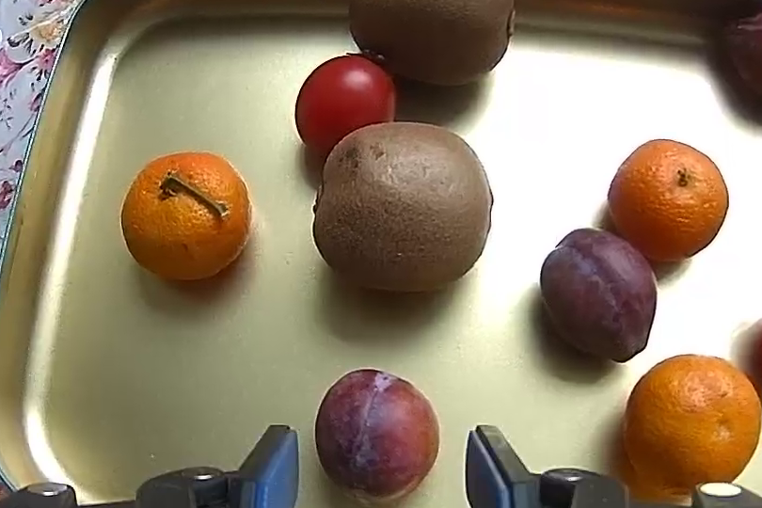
Q1. For someone standing behind the camera and looking the same way, is the gold tray at (x=117, y=376) to their right or left?
A1. left

Q2. In a 1x2 grid whose cells are indexed by decreasing x, which cell contains the gold tray at (x=117, y=376), column 1 or column 0?
A2. column 1

